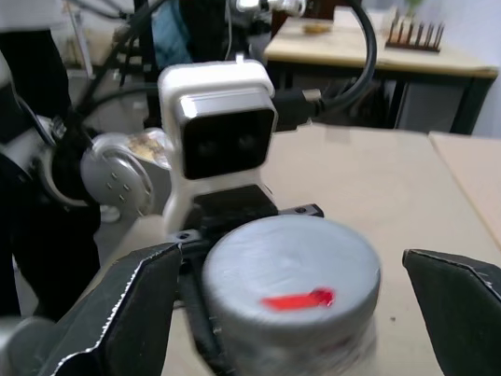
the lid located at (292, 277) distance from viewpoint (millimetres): 102
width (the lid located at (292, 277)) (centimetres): 4.9
